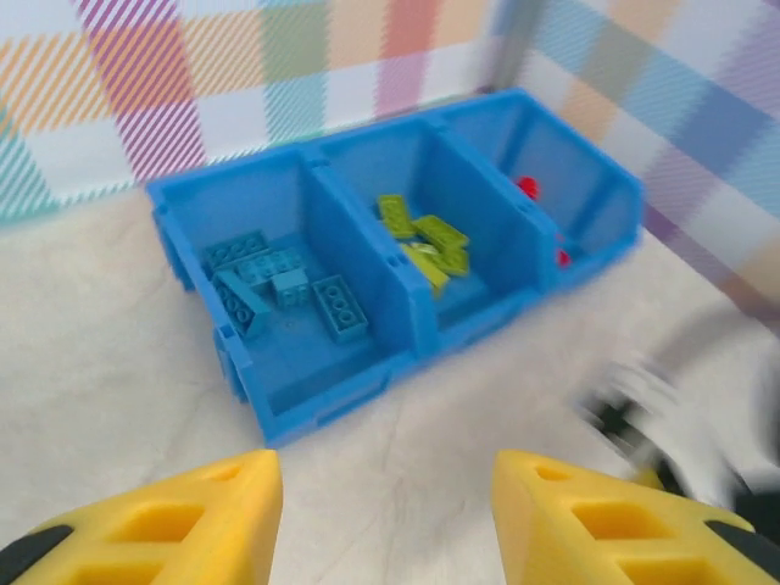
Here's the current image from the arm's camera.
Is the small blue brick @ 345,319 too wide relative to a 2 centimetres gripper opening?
Yes
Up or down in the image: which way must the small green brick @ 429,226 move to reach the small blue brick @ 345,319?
Down
